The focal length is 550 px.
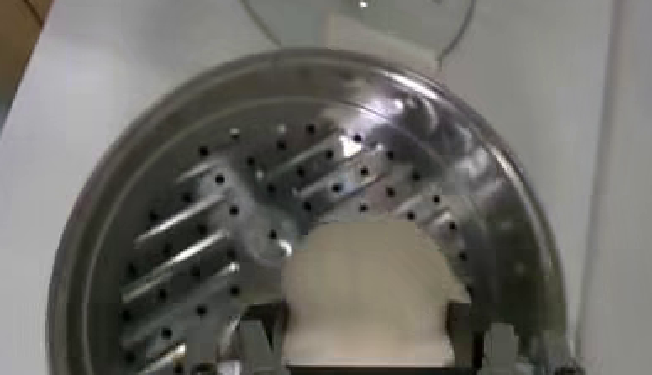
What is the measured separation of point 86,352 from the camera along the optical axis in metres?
0.31

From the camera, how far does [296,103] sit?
1.265 feet

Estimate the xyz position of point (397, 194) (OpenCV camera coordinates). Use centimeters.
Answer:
(5.2, 0.5, 39.9)

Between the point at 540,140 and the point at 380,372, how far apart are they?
1.647 ft

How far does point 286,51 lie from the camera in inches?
12.66

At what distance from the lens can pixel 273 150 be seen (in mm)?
385

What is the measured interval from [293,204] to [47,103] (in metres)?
0.27

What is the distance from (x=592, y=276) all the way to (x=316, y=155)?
0.37 m

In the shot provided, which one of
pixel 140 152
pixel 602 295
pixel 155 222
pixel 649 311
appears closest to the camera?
pixel 140 152

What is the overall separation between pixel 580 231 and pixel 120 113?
48.8cm

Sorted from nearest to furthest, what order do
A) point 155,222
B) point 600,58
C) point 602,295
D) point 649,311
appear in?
point 155,222, point 649,311, point 602,295, point 600,58

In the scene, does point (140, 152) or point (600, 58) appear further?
point (600, 58)

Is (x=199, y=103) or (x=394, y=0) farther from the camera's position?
(x=394, y=0)

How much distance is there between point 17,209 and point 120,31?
18.6 cm

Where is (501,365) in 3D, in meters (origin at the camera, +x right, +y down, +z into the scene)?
(0.050, 0.051, 0.157)

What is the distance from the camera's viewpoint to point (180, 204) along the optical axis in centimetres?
36.2

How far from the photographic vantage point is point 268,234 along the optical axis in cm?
37.2

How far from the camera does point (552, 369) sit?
0.15 metres

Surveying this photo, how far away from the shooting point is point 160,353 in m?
0.34

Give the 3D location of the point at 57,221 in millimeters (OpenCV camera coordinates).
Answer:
(-232, 29, 481)

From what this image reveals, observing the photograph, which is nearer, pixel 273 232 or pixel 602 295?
pixel 273 232

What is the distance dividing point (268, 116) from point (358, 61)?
8.4 cm

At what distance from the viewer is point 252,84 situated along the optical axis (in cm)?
34.2
